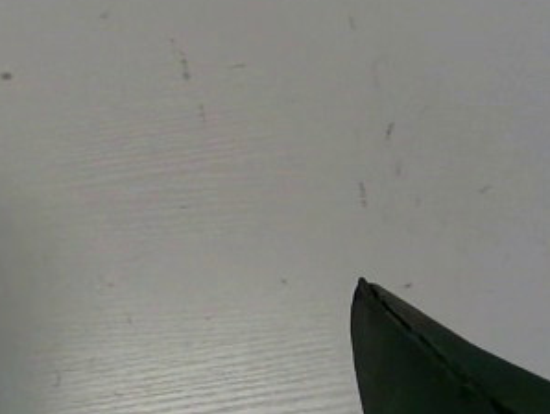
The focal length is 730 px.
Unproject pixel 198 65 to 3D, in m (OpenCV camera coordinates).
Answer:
(-0.047, -0.086, 0.438)

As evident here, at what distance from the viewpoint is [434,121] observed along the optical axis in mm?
419

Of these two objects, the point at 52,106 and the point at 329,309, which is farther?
the point at 52,106

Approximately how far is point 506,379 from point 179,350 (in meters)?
0.277

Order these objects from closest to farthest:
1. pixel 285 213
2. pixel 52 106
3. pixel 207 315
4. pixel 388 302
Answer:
1. pixel 388 302
2. pixel 207 315
3. pixel 285 213
4. pixel 52 106

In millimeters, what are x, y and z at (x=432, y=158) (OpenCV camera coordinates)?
(85, -27, 408)

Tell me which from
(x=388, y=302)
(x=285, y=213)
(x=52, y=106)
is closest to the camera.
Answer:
(x=388, y=302)

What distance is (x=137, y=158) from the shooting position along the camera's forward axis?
40.9 cm

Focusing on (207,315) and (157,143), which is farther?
(157,143)

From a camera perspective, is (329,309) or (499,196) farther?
(499,196)

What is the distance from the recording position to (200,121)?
420mm

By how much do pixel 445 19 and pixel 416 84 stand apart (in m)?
0.052

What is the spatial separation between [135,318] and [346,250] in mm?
114

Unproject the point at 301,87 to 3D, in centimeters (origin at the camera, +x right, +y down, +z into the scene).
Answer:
(1.5, -6.9, 43.0)

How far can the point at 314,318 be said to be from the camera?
0.366 meters

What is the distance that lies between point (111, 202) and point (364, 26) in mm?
187

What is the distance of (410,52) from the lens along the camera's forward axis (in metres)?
0.441

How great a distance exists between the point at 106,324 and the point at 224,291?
6.3 centimetres

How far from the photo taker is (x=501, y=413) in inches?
3.40

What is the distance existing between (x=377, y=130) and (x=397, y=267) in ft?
0.271

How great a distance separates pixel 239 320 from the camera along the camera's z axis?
14.40 inches

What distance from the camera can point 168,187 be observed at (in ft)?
1.314

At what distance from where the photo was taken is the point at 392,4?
458mm
